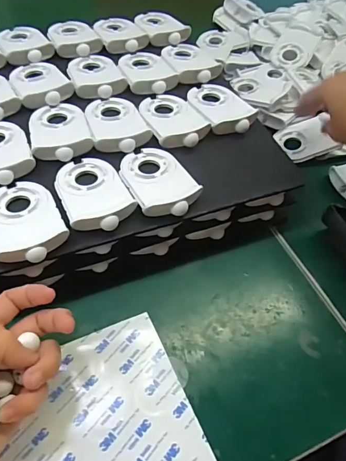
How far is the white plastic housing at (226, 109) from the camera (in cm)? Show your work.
Endpoints: (191, 88), (247, 129)
Actual span ~ 7.8 cm
Span in the image = sqrt((247 - 191)**2 + (129 - 88)**2) = 69 px
Focal length ~ 390 px
Depth = focal length * actual span / span in the image = 390 * 7.8 / 69 = 44.1 cm
